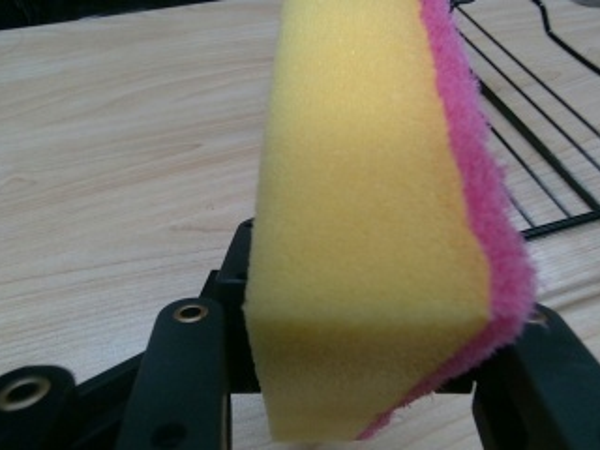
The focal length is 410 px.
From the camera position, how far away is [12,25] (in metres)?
1.134

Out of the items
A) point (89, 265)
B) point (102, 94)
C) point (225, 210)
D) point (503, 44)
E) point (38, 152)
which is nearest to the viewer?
point (89, 265)

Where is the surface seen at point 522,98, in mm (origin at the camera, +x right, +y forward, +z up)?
(151, 276, 86)

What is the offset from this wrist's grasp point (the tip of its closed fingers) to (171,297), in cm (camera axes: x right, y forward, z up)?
(-6.7, 7.0, -2.5)

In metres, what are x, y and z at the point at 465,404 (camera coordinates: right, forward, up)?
(0.065, 0.159, -0.070)

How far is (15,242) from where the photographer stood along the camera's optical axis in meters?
0.198

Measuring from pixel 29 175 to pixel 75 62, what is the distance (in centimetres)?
11.1

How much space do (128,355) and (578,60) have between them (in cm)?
35.9

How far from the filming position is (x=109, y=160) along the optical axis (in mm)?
233

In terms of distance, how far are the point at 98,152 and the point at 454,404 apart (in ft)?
0.740

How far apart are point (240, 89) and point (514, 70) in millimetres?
199

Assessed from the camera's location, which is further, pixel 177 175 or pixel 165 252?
pixel 177 175

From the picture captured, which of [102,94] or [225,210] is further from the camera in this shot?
[102,94]

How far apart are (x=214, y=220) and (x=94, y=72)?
0.165 metres

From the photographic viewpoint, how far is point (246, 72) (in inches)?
11.33

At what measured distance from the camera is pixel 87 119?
0.255 meters

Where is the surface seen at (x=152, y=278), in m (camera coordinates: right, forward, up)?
(-0.069, 0.188, -0.025)

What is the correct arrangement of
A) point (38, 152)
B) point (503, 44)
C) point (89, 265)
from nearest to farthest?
1. point (89, 265)
2. point (38, 152)
3. point (503, 44)

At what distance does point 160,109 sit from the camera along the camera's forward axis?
0.262 m

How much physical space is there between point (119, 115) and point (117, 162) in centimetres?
4.3

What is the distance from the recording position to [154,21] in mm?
327

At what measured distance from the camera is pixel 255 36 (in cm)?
31.6

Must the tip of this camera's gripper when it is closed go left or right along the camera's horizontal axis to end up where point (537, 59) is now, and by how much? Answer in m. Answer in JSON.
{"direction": "right", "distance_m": 0.170}

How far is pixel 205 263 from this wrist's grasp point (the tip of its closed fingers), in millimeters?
97

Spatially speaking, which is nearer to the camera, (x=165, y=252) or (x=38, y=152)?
(x=165, y=252)

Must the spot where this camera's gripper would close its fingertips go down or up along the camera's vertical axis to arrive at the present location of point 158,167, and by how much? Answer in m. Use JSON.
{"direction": "up", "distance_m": 0.040}

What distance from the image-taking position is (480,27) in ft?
1.092
